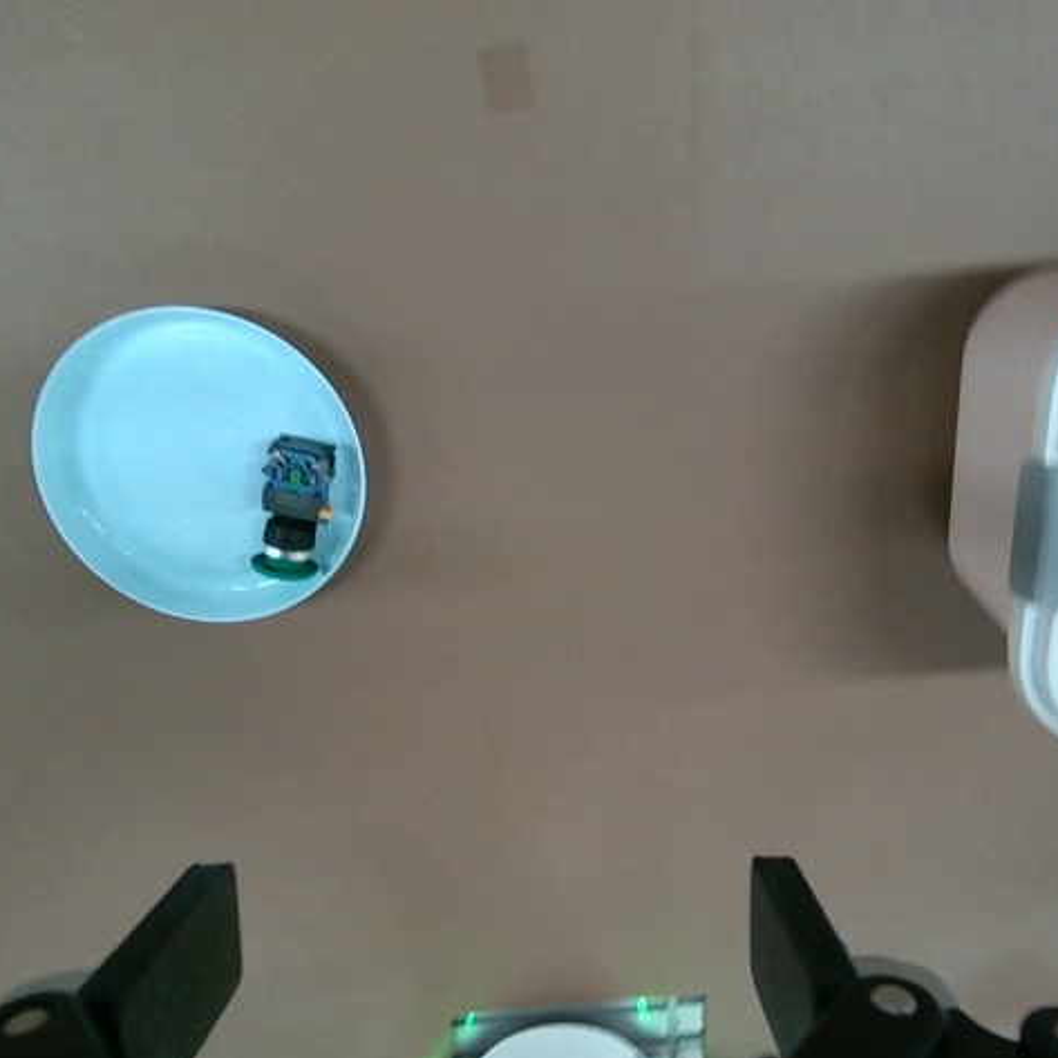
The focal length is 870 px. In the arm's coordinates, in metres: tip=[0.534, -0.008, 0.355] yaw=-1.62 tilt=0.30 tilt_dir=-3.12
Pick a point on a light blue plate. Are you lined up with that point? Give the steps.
Light blue plate: pixel (162, 408)
Where the gripper would land: (521, 418)
Offset right in the image ≈ -0.204 m
Offset up in the image ≈ 0.012 m
Image right, in the arm's axes = (cos(yaw), sin(yaw)) = (cos(-1.62), sin(-1.62)) = (-0.049, -0.999)
Image up, in the arm's axes = (-sin(yaw), cos(yaw)) = (0.999, -0.049)
Move = offset right · image right + offset up · image up = -0.204 · (-0.049, -0.999) + 0.012 · (0.999, -0.049) = (0.022, 0.203) m
New position = tip + move = (0.534, -0.008) + (0.022, 0.203) = (0.556, 0.195) m
Length of the move = √(0.022² + 0.203²) = 0.204 m
Lined up (within 0.02 m)? 0.204 ≥ 0.02, so no
